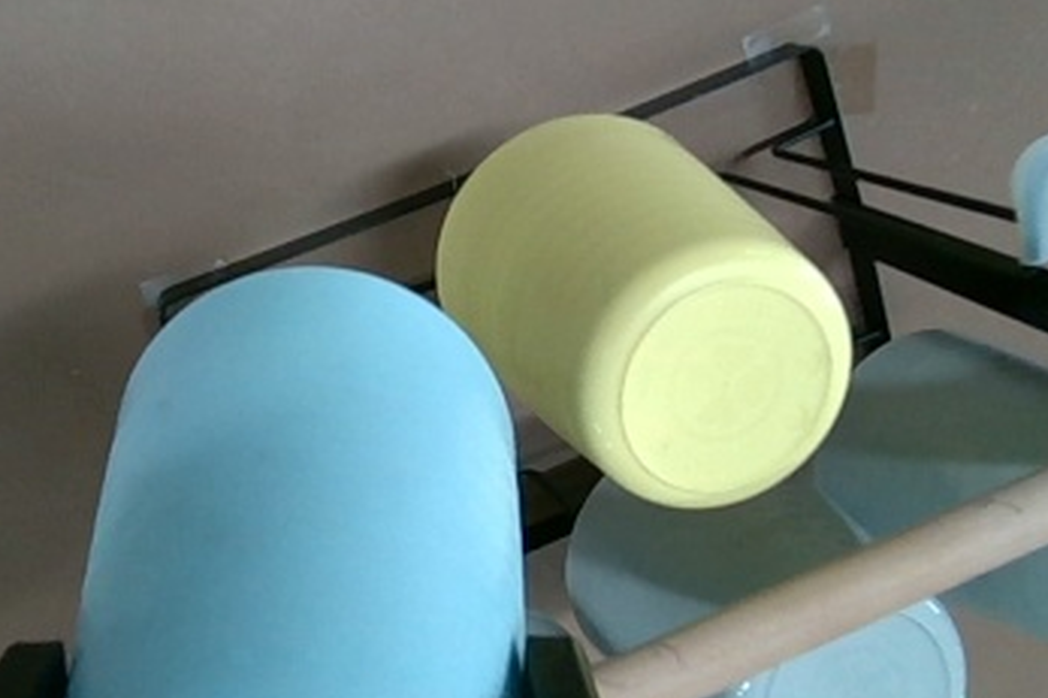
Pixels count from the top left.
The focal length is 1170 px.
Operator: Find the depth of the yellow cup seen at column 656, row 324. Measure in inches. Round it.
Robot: About 9 inches.
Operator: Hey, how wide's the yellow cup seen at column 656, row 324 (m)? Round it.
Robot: About 0.06 meters.
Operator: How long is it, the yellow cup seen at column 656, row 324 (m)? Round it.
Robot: About 0.10 meters.
